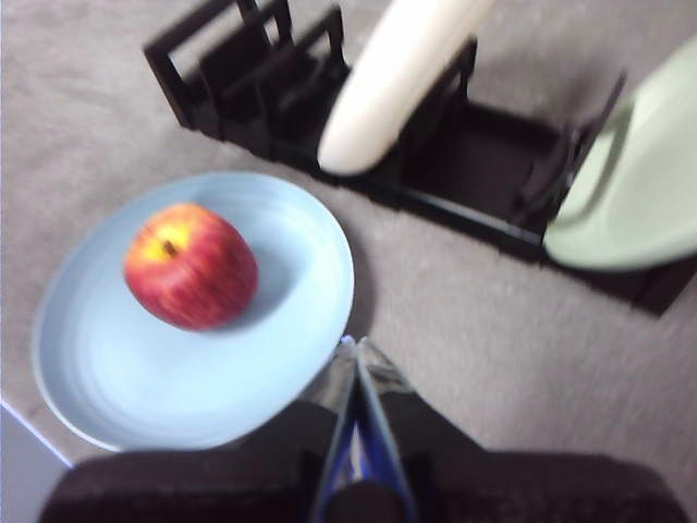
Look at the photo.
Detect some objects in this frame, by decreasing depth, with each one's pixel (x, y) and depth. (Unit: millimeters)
black dish rack: [497, 177], 359 mm
light blue plate: [120, 377], 301 mm
red apple: [187, 266], 266 mm
white cylindrical object: [413, 41], 221 mm

